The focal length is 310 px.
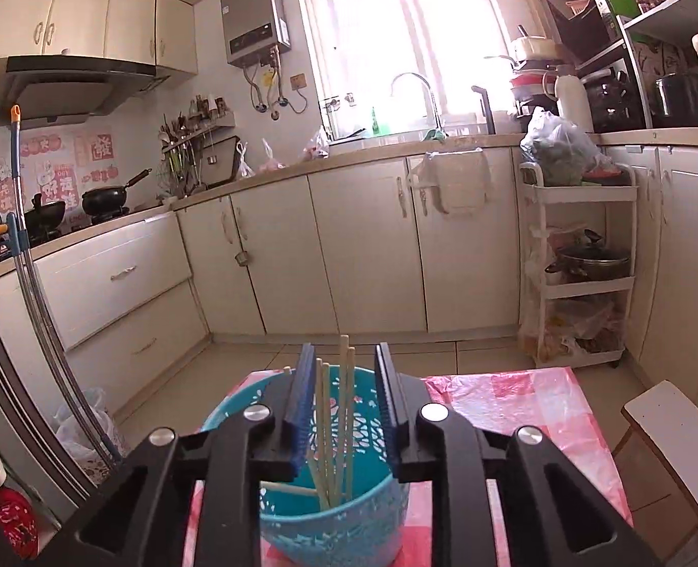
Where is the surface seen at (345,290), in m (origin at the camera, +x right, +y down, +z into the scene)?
(-0.014, 0.027, 1.237)

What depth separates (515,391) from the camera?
1.124 ft

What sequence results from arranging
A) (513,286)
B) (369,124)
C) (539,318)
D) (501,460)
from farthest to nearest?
(369,124)
(513,286)
(539,318)
(501,460)

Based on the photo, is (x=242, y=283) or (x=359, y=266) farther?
(x=242, y=283)

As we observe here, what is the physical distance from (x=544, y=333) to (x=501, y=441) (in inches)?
38.16

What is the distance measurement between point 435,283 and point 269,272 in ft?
2.219

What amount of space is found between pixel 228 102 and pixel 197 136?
0.276 metres

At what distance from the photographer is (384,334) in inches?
49.82

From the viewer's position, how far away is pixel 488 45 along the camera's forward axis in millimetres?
1188

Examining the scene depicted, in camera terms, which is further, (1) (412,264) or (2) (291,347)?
(2) (291,347)

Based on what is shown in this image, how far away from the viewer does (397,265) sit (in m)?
1.134

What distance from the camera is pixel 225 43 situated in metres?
1.288

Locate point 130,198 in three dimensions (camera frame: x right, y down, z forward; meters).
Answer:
(-1.340, -0.513, 1.525)

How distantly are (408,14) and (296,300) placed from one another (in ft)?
5.436

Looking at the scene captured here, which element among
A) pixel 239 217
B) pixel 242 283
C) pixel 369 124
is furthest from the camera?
pixel 369 124

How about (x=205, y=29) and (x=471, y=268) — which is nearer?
(x=471, y=268)

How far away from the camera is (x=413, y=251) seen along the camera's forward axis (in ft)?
3.601

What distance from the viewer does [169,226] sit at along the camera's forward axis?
1270 millimetres

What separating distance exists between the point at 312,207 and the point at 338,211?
102mm

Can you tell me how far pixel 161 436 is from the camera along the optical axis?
0.207ft

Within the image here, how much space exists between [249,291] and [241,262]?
0.150 metres

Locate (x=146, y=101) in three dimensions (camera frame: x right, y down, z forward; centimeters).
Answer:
(-138.7, -124.4, 153.8)

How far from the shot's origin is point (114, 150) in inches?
55.11
